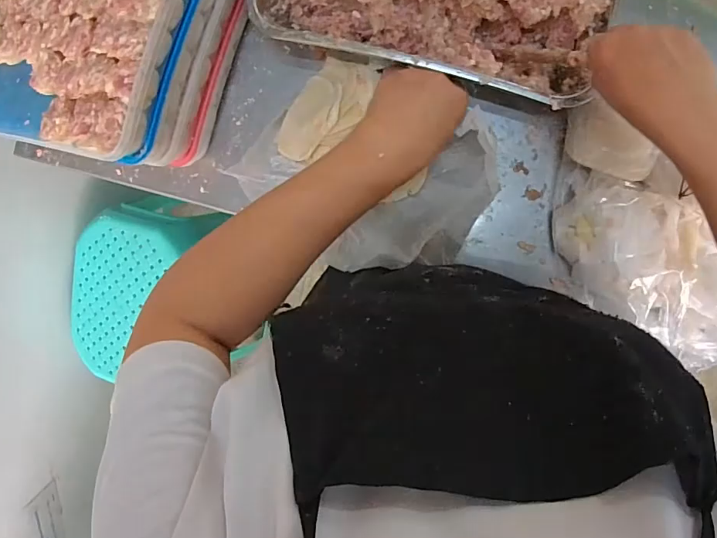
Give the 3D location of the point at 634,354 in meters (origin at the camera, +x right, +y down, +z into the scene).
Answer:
(0.145, 0.045, 0.219)

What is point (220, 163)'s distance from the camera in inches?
19.25

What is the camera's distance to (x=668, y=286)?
38.0 centimetres

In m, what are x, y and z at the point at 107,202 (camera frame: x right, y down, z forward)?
(-0.477, -0.126, 0.801)

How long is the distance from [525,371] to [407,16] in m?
0.353

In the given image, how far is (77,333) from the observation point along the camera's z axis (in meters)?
0.804

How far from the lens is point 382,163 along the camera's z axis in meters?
0.337

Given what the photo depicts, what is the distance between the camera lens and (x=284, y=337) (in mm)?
245

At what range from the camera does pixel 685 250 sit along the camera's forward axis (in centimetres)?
38.7

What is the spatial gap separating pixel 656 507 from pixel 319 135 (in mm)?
380

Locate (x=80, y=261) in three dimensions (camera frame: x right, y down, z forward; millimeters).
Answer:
(-526, -19, 786)

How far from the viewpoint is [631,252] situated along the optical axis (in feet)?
1.264

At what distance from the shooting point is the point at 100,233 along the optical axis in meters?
0.769

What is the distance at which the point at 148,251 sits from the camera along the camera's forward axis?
763mm
